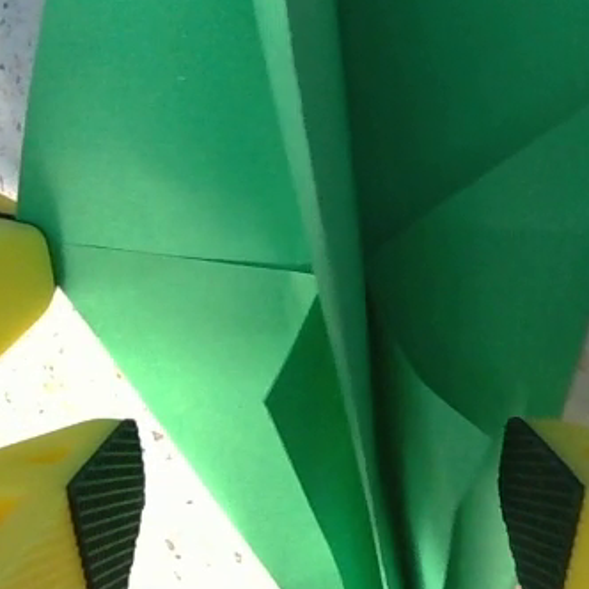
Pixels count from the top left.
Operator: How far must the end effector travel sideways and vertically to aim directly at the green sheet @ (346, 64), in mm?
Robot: 4 to the right; 43 up
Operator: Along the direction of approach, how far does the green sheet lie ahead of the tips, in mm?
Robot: 37
